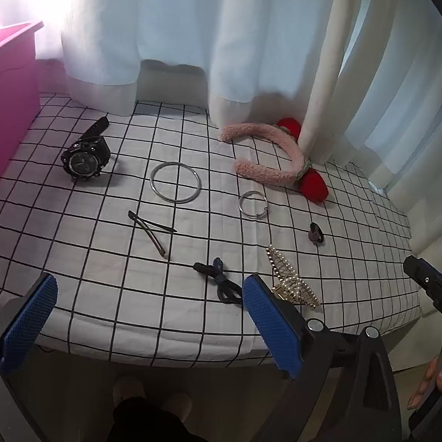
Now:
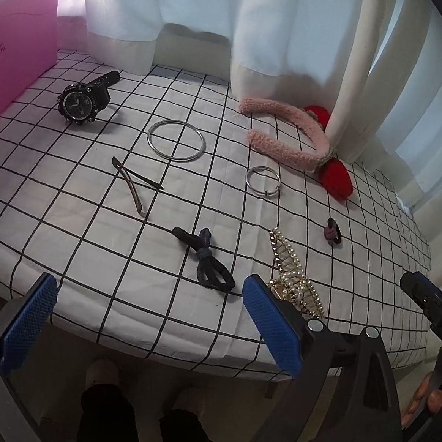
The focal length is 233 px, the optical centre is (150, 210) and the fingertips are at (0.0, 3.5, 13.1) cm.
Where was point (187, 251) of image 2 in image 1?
[206, 279]
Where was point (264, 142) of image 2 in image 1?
[249, 170]
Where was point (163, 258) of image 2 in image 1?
[189, 288]
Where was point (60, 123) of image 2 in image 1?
[66, 180]
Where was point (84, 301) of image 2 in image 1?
[138, 337]
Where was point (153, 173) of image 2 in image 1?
[164, 218]
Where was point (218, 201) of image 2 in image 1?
[221, 232]
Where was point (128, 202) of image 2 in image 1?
[150, 248]
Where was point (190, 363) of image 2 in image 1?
[225, 362]
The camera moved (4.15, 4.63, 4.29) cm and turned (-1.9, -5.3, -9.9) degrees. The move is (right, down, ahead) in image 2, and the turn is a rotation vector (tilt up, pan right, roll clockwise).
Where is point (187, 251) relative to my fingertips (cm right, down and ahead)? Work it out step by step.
In image 1: (206, 279)
Lens distortion: too large to triangulate
Depth by eye ≈ 21.4 cm
Right of the camera = (x - centre x) × depth / focal length = (187 - 150) × 21.4 / 233 = 3.4 cm
Down from the camera = (y - centre y) × depth / focal length = (251 - 210) × 21.4 / 233 = 3.8 cm
Offset = (right, down, depth) - fingertips = (3.4, 3.8, 21.4) - (0.0, 3.5, 13.1) = (3.4, 0.3, 8.3) cm
If I closed now, would that point be between the fingertips? no
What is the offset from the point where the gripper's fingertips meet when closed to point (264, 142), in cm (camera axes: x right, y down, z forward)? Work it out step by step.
In image 1: (249, 170)
Lens distortion: too large to triangulate
Depth by eye ≈ 27.4 cm
Right of the camera ≈ 15.1 cm
Down from the camera ≈ -9.0 cm
Offset = (right, down, depth) - fingertips = (15.1, -9.0, 27.4) - (0.0, 3.5, 13.1) = (15.1, -12.5, 14.3) cm
If I closed now, would that point be between the fingertips? no
